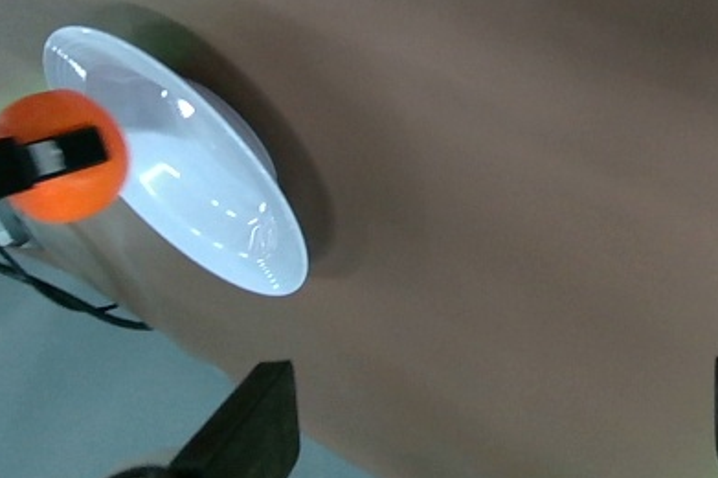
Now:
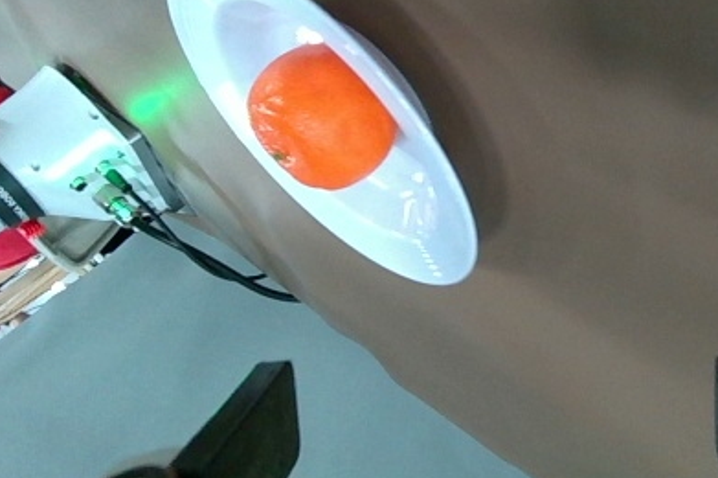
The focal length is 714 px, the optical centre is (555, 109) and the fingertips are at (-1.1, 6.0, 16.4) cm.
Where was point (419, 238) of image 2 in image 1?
[262, 257]
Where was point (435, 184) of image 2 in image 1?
[273, 210]
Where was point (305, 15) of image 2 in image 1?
[163, 78]
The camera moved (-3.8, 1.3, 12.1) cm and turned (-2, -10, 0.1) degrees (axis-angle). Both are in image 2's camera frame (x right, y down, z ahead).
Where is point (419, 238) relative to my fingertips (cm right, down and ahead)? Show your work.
Same point in image 1: (262, 257)
Lens distortion: small, but the point shifts too little to triangulate reliably
Depth by eye ≈ 39.9 cm
Right of the camera = (x - centre x) * depth / focal length = (419 - 555) * 39.9 / 714 = -7.6 cm
Down from the camera = (y - centre y) * depth / focal length = (238 - 109) * 39.9 / 714 = 7.2 cm
From the fingertips = (right, down, depth) - fingertips = (-7.6, 7.2, 39.9) - (-1.1, 6.0, 16.4) = (-6.5, 1.2, 23.5) cm
Is that point where the fingertips would close? no
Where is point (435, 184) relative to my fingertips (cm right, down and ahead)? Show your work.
Same point in image 1: (273, 210)
Lens distortion: small, but the point shifts too little to triangulate reliably
Depth by eye ≈ 34.8 cm
Right of the camera = (x - centre x) * depth / focal length = (435 - 555) * 34.8 / 714 = -5.8 cm
Down from the camera = (y - centre y) * depth / focal length = (184 - 109) * 34.8 / 714 = 3.7 cm
From the fingertips = (right, down, depth) - fingertips = (-5.8, 3.7, 34.8) - (-1.1, 6.0, 16.4) = (-4.7, -2.3, 18.4) cm
Is that point where the fingertips would close? no
